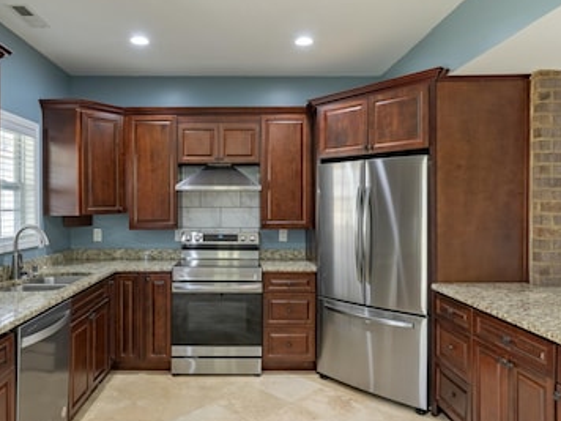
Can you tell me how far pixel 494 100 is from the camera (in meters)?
3.00

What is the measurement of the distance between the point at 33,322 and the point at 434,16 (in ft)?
10.8

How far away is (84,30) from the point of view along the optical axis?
9.70 feet

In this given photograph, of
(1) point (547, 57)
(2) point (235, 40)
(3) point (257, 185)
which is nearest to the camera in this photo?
(1) point (547, 57)

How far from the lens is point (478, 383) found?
8.38 feet

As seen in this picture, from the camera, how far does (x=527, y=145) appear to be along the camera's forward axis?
3.00 m

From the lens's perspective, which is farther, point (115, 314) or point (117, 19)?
point (115, 314)

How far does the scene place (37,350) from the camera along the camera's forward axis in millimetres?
2072

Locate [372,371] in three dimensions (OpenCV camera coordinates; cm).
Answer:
(71, 128, 323)

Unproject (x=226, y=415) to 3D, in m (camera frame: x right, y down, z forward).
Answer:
(-0.41, 1.50, 2.86)

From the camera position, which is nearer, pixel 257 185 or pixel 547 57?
pixel 547 57

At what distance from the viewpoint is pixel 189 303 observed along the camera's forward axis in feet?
11.5

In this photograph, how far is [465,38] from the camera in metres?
2.77

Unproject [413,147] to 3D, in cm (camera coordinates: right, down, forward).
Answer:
(96, -46, 306)

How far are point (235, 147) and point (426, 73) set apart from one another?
5.90ft

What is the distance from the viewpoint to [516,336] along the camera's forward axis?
7.30 ft

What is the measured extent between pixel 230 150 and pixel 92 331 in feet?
6.77

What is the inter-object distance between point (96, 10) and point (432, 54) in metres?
2.52

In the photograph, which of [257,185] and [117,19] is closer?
[117,19]

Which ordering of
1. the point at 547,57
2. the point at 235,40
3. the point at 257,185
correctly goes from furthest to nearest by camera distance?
1. the point at 257,185
2. the point at 235,40
3. the point at 547,57

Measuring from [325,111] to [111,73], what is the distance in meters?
2.24

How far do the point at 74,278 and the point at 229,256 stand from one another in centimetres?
152

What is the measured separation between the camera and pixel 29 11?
8.63 ft
